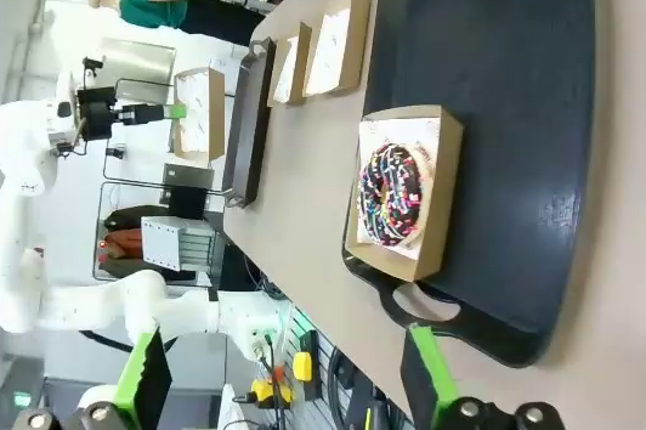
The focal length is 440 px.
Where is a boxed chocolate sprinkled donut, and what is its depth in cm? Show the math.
Location: (409, 145)
Edges: (392, 274), (414, 106)
Size in pixels = sqrt((414 - 392)**2 + (274 - 106)**2) = 169 px
True size ~ 15.1 cm
Depth = focal length * true size / size in pixels = 440 * 15.1 / 169 = 39.3 cm
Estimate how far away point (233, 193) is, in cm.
113.4
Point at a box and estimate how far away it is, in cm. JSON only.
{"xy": [334, 67], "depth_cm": 57.8}
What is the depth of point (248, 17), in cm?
295.3
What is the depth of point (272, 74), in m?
0.917
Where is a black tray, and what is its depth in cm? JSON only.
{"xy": [485, 15], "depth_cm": 32.1}
